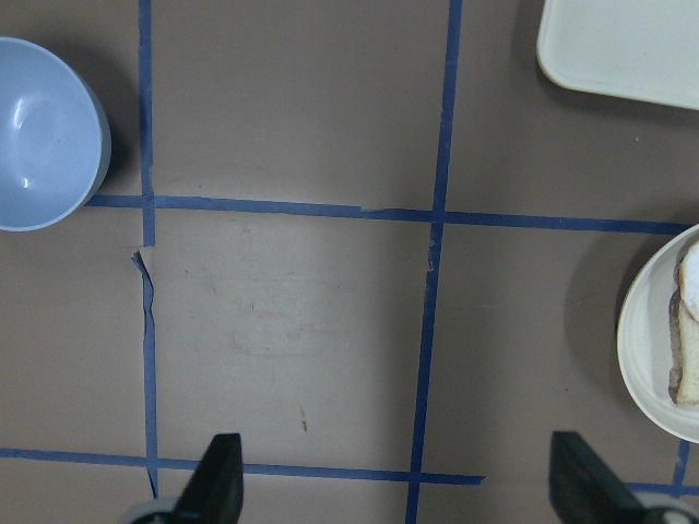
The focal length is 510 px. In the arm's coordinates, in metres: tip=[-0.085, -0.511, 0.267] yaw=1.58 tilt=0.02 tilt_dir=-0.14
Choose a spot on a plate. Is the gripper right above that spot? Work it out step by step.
Plate: pixel (644, 348)
Spot straight below the gripper: (370, 287)
Offset right in the image ≈ 0.236 m
Offset up in the image ≈ -0.059 m
Image right, in the arm's axes = (cos(yaw), sin(yaw)) = (cos(1.58), sin(1.58)) = (-0.009, 1.000)
Image up, in the arm's axes = (-sin(yaw), cos(yaw)) = (-1.000, -0.009)
Move = offset right × image right + offset up × image up = 0.236 × (-0.009, 1.000) + (-0.059) × (-1.000, -0.009) = (0.057, 0.237) m
Target = tip + move = (-0.085, -0.511) + (0.057, 0.237) = (-0.028, -0.274) m
Length of the move = √(0.057² + 0.237²) = 0.244 m
Lined up (within 0.02 m)? 0.244 ≥ 0.02, so no
